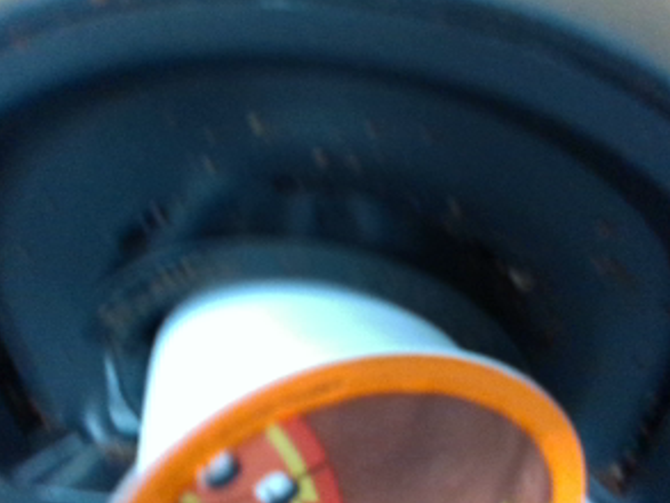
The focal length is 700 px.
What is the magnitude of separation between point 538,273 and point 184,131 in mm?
43

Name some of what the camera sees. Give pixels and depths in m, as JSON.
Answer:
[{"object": "dark round chamber", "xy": [325, 174], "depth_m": 0.076}]

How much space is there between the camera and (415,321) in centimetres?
7.7

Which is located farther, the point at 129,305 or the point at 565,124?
the point at 129,305

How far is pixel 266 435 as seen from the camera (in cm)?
6.6

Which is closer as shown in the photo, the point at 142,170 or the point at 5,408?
the point at 142,170

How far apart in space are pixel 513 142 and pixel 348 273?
0.071 ft

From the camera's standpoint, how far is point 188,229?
8.0 cm

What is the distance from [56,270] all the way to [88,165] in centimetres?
2.1

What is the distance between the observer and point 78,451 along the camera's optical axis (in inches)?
4.74

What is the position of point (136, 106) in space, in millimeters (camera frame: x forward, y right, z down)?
(71, -20, -15)

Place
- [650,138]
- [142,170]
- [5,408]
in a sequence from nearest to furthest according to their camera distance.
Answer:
[650,138] → [142,170] → [5,408]

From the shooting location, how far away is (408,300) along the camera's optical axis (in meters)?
0.077

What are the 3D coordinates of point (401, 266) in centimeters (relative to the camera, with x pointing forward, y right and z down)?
(7.5, 0.7, 0.2)

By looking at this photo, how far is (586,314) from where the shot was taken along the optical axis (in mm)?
85

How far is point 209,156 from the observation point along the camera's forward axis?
0.076 metres

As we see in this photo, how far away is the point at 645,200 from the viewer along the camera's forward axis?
0.219 ft

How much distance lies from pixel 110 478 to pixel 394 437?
71 millimetres
